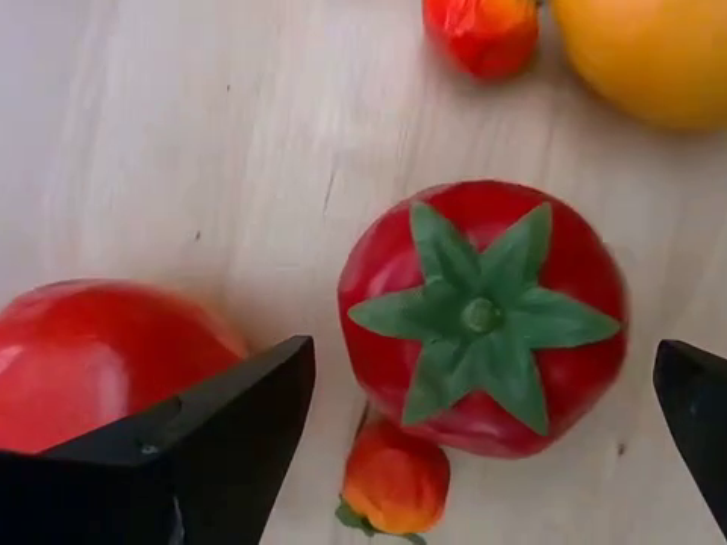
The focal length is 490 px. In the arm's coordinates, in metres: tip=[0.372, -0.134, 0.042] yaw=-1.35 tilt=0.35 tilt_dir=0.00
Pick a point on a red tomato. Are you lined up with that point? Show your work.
Red tomato: pixel (482, 318)
Going straight down, the gripper lands at: (470, 363)
Offset right in the image ≈ -0.001 m
Offset up in the image ≈ 0.013 m
Image right, in the arm's axes = (cos(yaw), sin(yaw)) = (cos(-1.35), sin(-1.35)) = (0.219, -0.976)
Image up, in the arm's axes = (-sin(yaw), cos(yaw)) = (0.976, 0.219)
Move = offset right · image right + offset up · image up = -0.001 · (0.219, -0.976) + 0.013 · (0.976, 0.219) = (0.012, 0.004) m
Goal = tip + move = (0.372, -0.134) + (0.012, 0.004) = (0.384, -0.130) m
Distance to move = √(0.012² + 0.004²) = 0.013 m
Lined up (within 0.02 m)? 0.013 < 0.02, so yes
